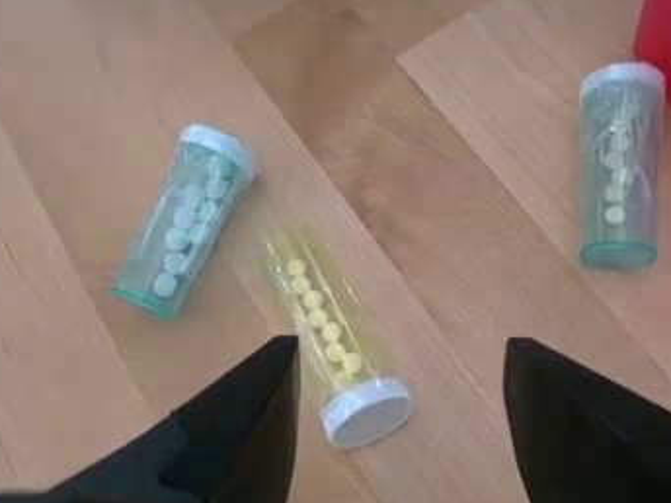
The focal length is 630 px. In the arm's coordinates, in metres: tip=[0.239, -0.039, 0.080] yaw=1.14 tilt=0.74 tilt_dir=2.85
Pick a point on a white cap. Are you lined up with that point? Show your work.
White cap: pixel (369, 410)
Where the gripper would land if lowered vertically: (419, 432)
Offset right in the picture: about -0.014 m
Offset up in the picture: about 0.004 m
Picture right, in the arm's axes = (cos(yaw), sin(yaw)) = (cos(1.14), sin(1.14)) = (0.418, 0.909)
Picture up, in the arm's axes = (-sin(yaw), cos(yaw)) = (-0.909, 0.418)
Move = offset right * picture right + offset up * picture up = -0.014 * (0.418, 0.909) + 0.004 * (-0.909, 0.418) = (-0.009, -0.011) m
Goal = tip + move = (0.239, -0.039) + (-0.009, -0.011) = (0.230, -0.050) m
Distance to move = sqrt((-0.009)^2 + (-0.011)^2) = 0.014 m
Lined up (within 0.02 m)? 0.014 < 0.02, so yes
